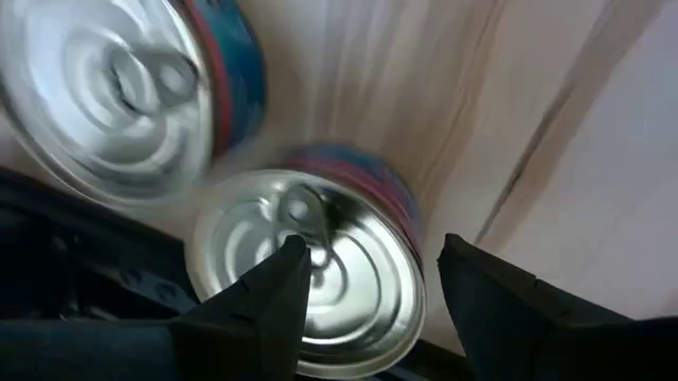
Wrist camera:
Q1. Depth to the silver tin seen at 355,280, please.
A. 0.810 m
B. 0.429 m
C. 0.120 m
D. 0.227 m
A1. C.

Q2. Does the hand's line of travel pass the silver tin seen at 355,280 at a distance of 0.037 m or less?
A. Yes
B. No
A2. A.

